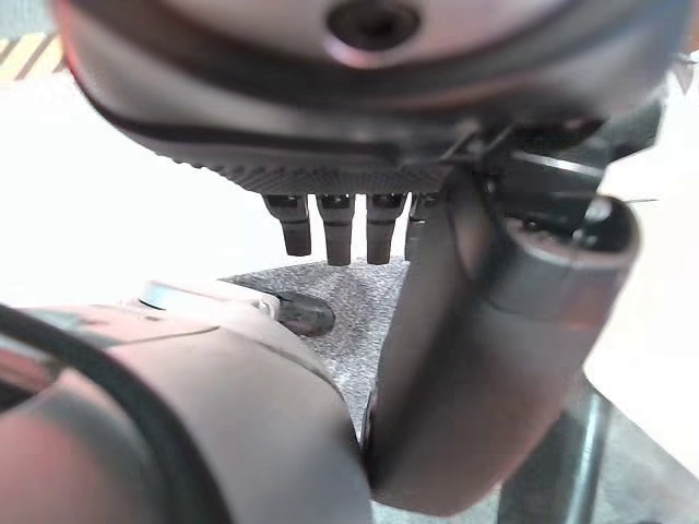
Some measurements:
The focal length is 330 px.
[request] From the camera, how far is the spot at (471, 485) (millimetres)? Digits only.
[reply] 79
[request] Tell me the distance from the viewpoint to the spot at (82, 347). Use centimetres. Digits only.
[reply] 6.3
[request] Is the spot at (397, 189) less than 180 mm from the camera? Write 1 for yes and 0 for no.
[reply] 1
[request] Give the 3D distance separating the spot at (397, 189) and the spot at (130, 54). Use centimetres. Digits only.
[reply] 5.6
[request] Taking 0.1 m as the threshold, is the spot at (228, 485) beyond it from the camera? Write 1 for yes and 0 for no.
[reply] 0
